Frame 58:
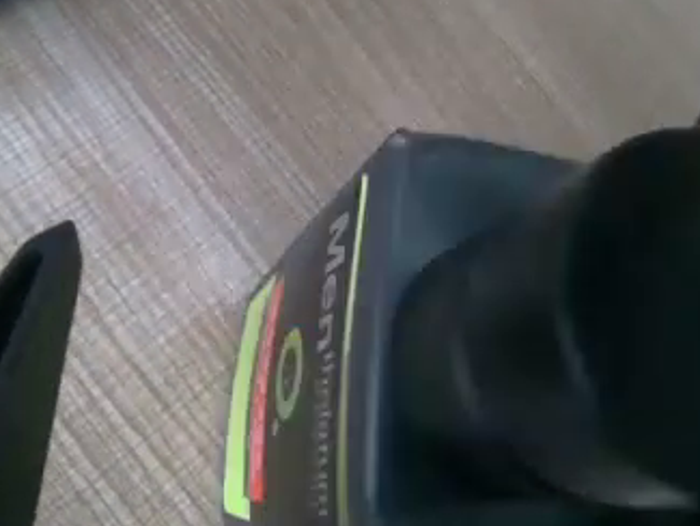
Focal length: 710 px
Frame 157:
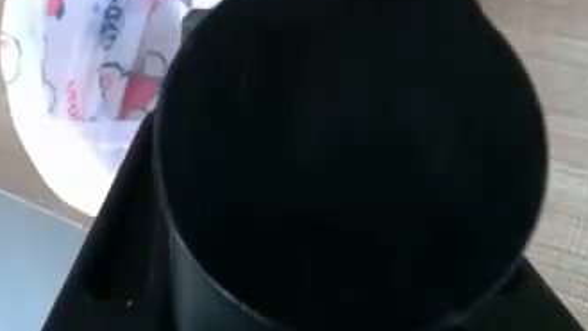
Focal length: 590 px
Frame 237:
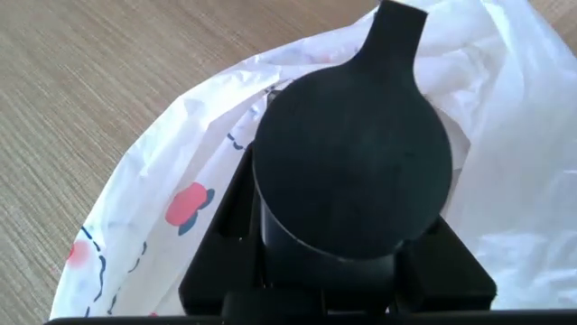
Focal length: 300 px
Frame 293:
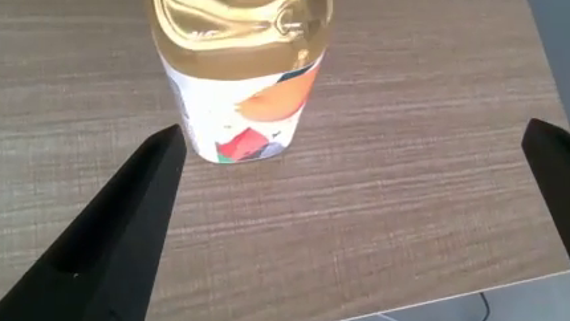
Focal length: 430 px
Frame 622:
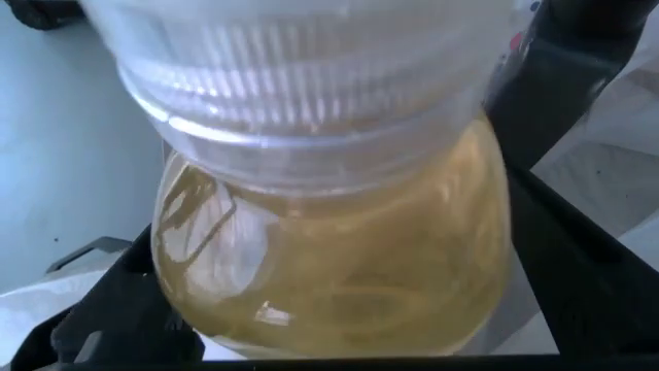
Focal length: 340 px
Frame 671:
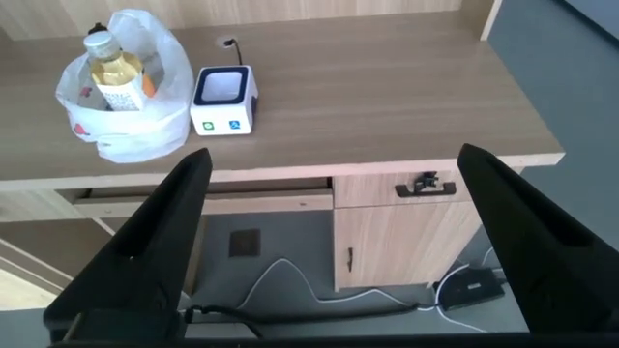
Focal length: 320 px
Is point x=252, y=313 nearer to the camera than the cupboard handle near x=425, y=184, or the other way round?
Going with the cupboard handle near x=425, y=184.
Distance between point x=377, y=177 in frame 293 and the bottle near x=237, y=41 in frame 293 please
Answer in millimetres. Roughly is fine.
168 mm or so.
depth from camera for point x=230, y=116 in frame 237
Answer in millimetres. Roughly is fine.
Approximately 165 mm.
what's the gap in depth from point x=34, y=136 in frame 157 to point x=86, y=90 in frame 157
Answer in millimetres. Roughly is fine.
Point x=86, y=90 in frame 157 sits 66 mm further back.
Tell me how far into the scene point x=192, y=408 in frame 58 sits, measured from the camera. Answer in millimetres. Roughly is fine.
Around 167 mm.
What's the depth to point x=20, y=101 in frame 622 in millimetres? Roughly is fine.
It's roughly 1270 mm from the lens.
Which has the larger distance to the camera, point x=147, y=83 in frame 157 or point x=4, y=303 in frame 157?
Point x=4, y=303 in frame 157 is further.
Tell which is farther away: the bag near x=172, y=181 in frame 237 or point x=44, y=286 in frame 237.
It would be point x=44, y=286 in frame 237.
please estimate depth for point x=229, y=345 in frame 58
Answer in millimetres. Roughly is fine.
Close to 174 mm.
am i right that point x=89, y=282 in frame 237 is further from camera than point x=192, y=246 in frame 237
no
